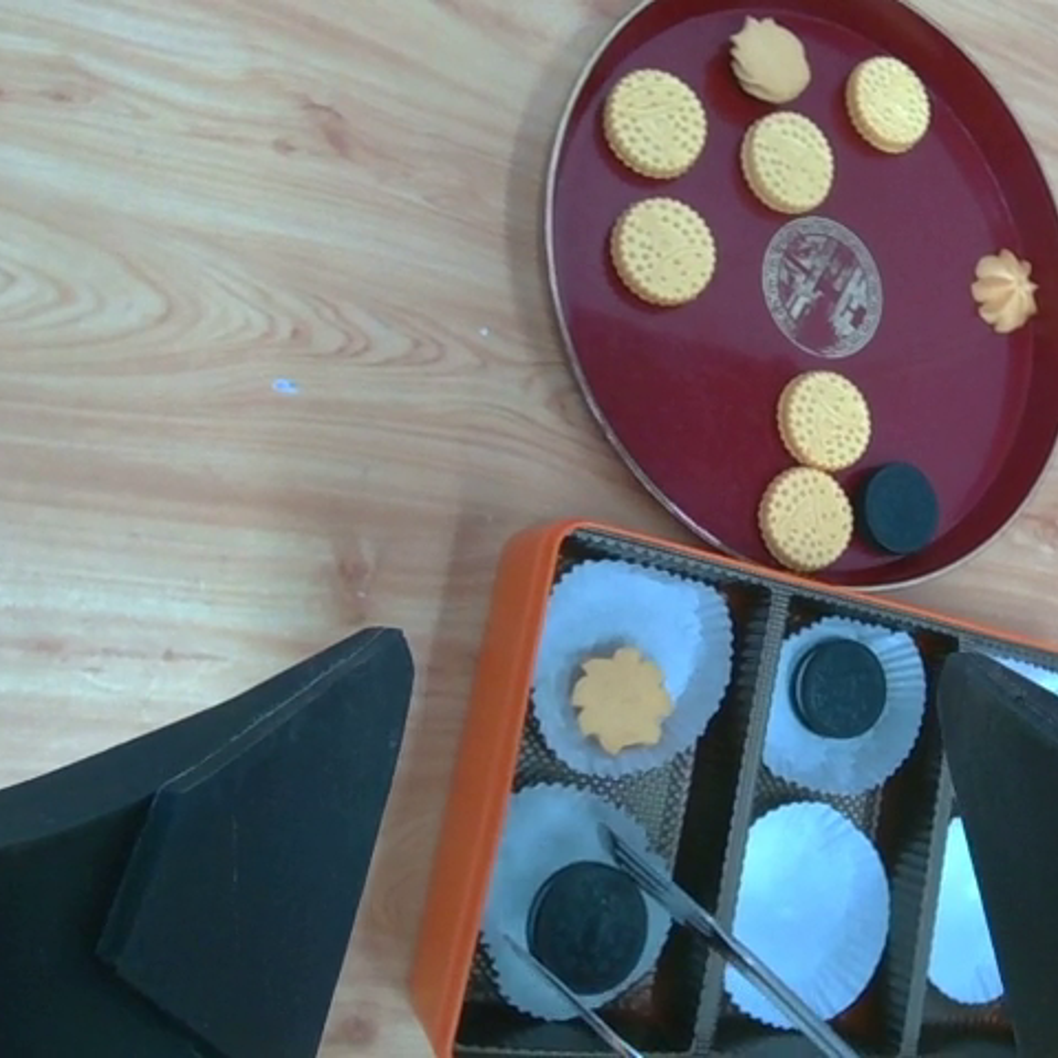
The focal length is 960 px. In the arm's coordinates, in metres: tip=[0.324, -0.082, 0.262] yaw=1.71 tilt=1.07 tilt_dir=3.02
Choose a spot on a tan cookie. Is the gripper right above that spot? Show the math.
Tan cookie: at (660, 232)
Where the gripper would land: (399, 658)
Offset right in the image ≈ 0.098 m
Offset up in the image ≈ 0.190 m
Image right, in the arm's axes = (cos(yaw), sin(yaw)) = (cos(1.71), sin(1.71)) = (-0.139, 0.990)
Image up, in the arm's axes = (-sin(yaw), cos(yaw)) = (-0.990, -0.139)
Move = offset right × image right + offset up × image up = 0.098 × (-0.139, 0.990) + 0.190 × (-0.990, -0.139) = (-0.202, 0.071) m
Goal = tip + move = (0.324, -0.082) + (-0.202, 0.071) = (0.122, -0.011) m
Distance to move = √((-0.202)² + 0.071²) = 0.214 m
Lined up (within 0.02 m)? 0.214 ≥ 0.02, so no
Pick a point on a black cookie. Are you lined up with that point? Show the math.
Black cookie: at (840, 671)
Where the gripper would land: (399, 658)
Offset right in the image ≈ 0.198 m
Offset up in the image ≈ 0.000 m
Image right, in the arm's axes = (cos(yaw), sin(yaw)) = (cos(1.71), sin(1.71)) = (-0.139, 0.990)
Image up, in the arm's axes = (-sin(yaw), cos(yaw)) = (-0.990, -0.139)
Move = offset right × image right + offset up × image up = 0.198 × (-0.139, 0.990) + 0.000 × (-0.990, -0.139) = (-0.028, 0.196) m
Goal = tip + move = (0.324, -0.082) + (-0.028, 0.196) = (0.296, 0.114) m
Distance to move = √((-0.028)² + 0.196²) = 0.198 m
Lined up (within 0.02 m)? 0.198 ≥ 0.02, so no
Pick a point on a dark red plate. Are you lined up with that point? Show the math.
Dark red plate: at (854, 270)
Where the gripper would land: (399, 658)
Offset right in the image ≈ 0.210 m
Offset up in the image ≈ 0.199 m
Image right, in the arm's axes = (cos(yaw), sin(yaw)) = (cos(1.71), sin(1.71)) = (-0.139, 0.990)
Image up, in the arm's axes = (-sin(yaw), cos(yaw)) = (-0.990, -0.139)
Move = offset right × image right + offset up × image up = 0.210 × (-0.139, 0.990) + 0.199 × (-0.990, -0.139) = (-0.226, 0.180) m
Goal = tip + move = (0.324, -0.082) + (-0.226, 0.180) = (0.098, 0.098) m
Distance to move = √((-0.226)² + 0.180²) = 0.289 m
Lined up (within 0.02 m)? 0.289 ≥ 0.02, so no
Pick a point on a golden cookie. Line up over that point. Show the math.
Golden cookie: at (783, 144)
Where the gripper would land: (399, 658)
Offset right in the image ≈ 0.160 m
Offset up in the image ≈ 0.247 m
Image right, in the arm's axes = (cos(yaw), sin(yaw)) = (cos(1.71), sin(1.71)) = (-0.139, 0.990)
Image up, in the arm's axes = (-sin(yaw), cos(yaw)) = (-0.990, -0.139)
Move = offset right × image right + offset up × image up = 0.160 × (-0.139, 0.990) + 0.247 × (-0.990, -0.139) = (-0.267, 0.124) m
Goal = tip + move = (0.324, -0.082) + (-0.267, 0.124) = (0.057, 0.042) m
Distance to move = √((-0.267)² + 0.124²) = 0.294 m
Lined up to begin with (within 0.02 m)? 0.294 ≥ 0.02, so no
